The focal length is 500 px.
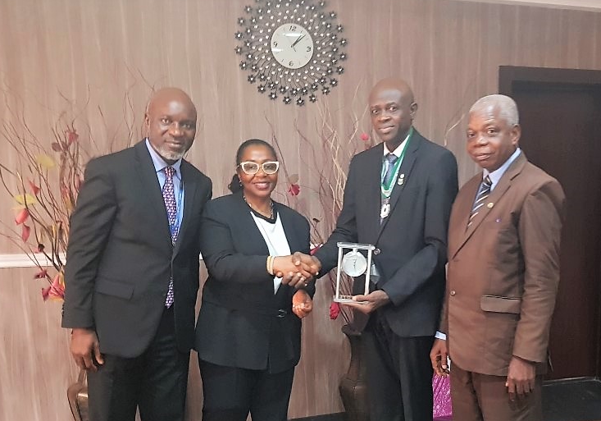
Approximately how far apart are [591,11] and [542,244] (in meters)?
2.31

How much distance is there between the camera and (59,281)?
223 cm

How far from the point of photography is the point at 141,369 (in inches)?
72.5

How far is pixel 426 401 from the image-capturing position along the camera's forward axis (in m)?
1.87

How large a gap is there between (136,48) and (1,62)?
2.11 ft

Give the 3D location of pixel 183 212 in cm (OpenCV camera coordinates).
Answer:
(-43, 1, 181)

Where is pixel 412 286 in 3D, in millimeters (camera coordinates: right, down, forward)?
(399, 273, 1770)

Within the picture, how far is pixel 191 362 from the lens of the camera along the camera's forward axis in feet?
8.99

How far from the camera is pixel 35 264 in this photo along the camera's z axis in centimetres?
252

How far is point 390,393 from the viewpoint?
194 centimetres

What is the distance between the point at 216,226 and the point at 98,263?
1.41ft

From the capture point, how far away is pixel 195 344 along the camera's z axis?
1.87 m

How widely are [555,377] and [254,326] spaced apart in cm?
258

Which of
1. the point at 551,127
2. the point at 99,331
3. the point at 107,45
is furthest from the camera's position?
the point at 551,127

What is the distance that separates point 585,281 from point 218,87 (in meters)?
2.70

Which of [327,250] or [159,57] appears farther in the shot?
[159,57]

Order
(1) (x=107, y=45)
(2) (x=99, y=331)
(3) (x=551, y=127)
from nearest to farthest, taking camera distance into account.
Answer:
(2) (x=99, y=331)
(1) (x=107, y=45)
(3) (x=551, y=127)

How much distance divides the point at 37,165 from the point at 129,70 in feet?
2.17

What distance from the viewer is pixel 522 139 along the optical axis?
316 cm

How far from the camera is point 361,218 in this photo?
195 centimetres

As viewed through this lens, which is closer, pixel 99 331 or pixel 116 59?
pixel 99 331

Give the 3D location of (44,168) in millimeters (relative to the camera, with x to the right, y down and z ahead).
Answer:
(-1290, -211, 2510)

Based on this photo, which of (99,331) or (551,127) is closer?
(99,331)
